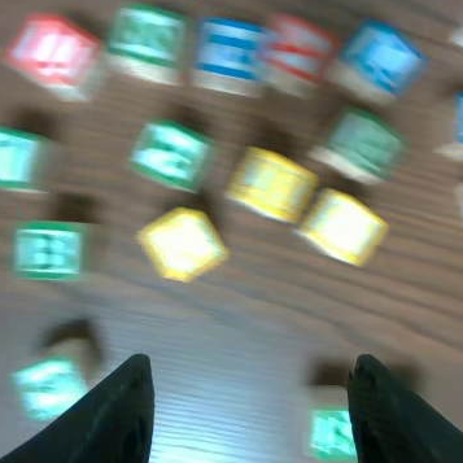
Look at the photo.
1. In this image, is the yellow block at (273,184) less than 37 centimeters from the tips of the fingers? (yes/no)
Yes.
